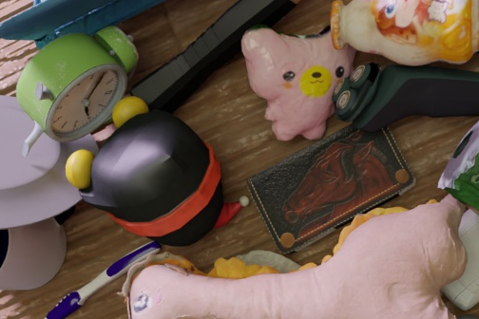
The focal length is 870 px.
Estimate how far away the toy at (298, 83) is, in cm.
68.5
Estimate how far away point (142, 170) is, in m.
0.64
